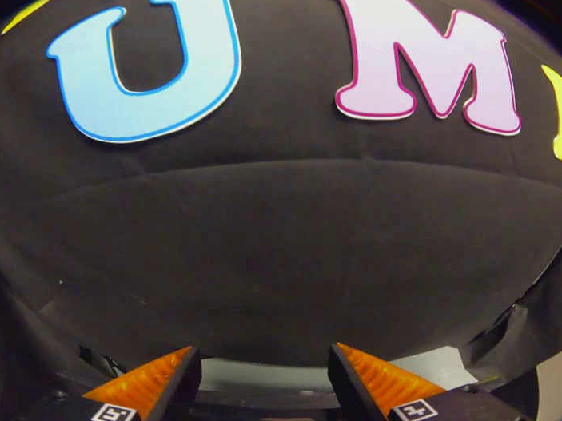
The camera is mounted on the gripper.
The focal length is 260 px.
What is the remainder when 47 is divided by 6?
The remainder is 5.
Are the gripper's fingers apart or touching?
The gripper's fingers are apart.
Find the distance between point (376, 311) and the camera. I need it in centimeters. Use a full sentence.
The distance between the lens and point (376, 311) is 51.8 centimeters.
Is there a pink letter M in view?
Yes, a pink letter M is near the top right.
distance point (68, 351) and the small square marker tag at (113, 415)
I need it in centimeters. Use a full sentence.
As the crow flies, point (68, 351) to the small square marker tag at (113, 415) is 92.0 centimeters.
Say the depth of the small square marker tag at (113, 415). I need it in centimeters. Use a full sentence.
The depth of the small square marker tag at (113, 415) is 4.8 centimeters.
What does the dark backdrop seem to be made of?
It seems to be made of black fabric or a similar thin sheet.
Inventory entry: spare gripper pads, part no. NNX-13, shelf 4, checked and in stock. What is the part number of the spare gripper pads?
The part number is NNX-13.
